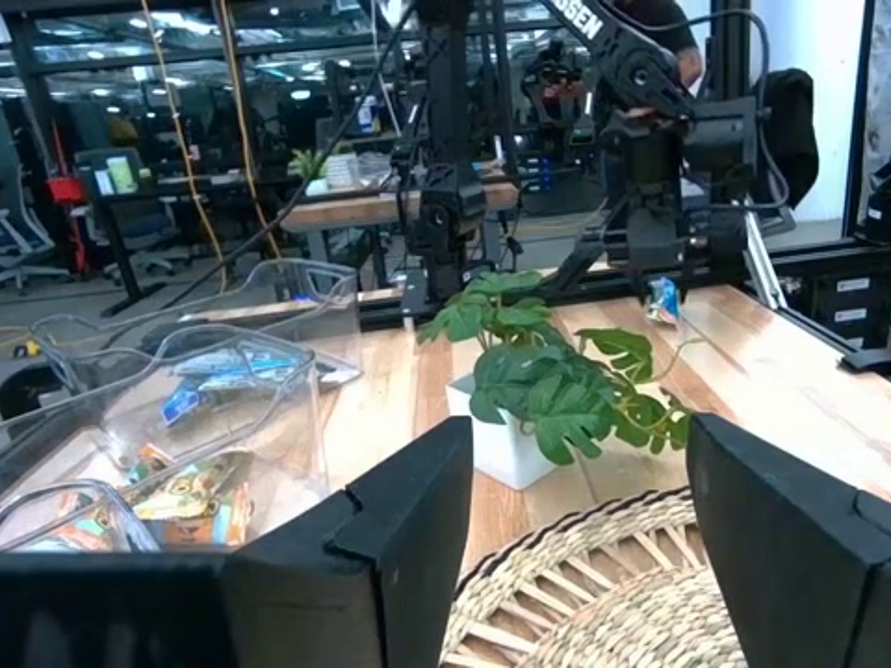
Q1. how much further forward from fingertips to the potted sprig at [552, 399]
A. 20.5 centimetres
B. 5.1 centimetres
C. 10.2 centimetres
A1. A

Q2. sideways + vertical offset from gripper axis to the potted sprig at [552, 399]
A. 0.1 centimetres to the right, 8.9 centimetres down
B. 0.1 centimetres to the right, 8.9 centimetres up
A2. A

